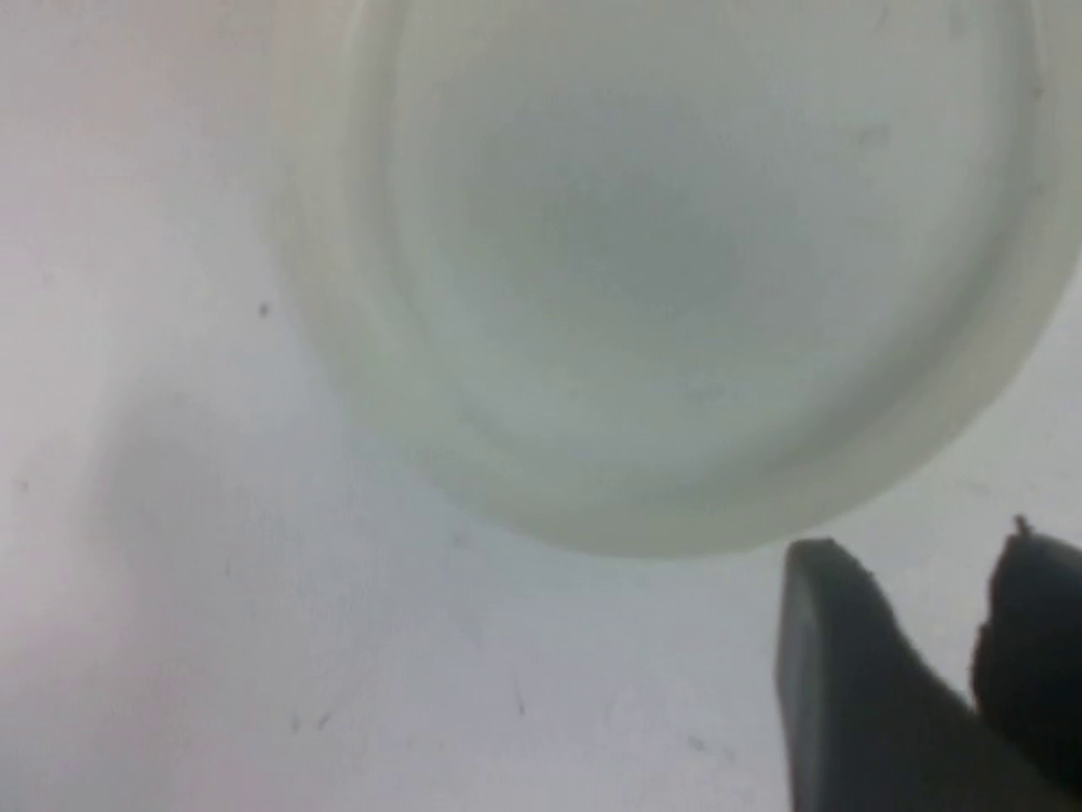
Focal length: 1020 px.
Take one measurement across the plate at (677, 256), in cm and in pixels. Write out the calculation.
Real size ≈ 19.6 cm
Edges: (293, 278), (1067, 278)
Size in pixels = 1067 − 293 = 774 px
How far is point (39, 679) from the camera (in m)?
0.38
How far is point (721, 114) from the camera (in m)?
0.22
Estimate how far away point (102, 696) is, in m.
0.36
